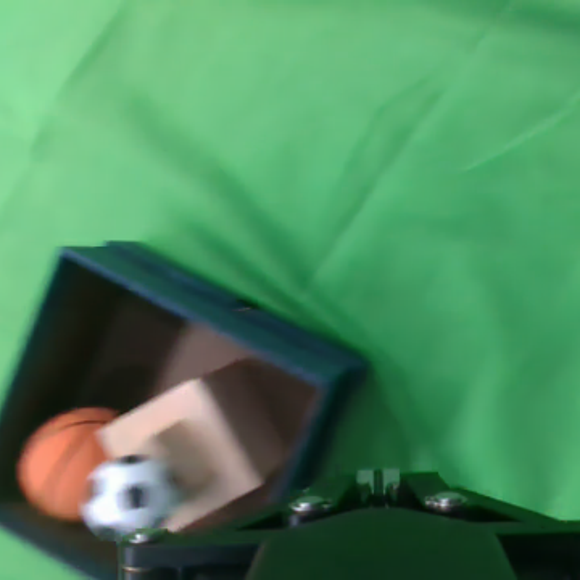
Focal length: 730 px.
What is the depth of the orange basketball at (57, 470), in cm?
35.5
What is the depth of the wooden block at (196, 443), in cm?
35.6
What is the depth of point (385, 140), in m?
0.400
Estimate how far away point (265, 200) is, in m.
0.411
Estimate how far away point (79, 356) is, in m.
0.415
